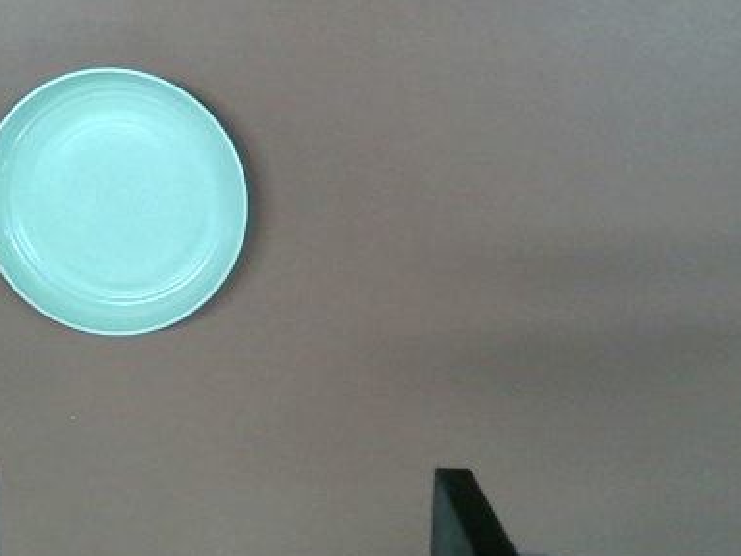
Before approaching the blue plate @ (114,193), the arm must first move 104 mm left and 29 mm up.
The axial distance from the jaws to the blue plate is 409 mm.
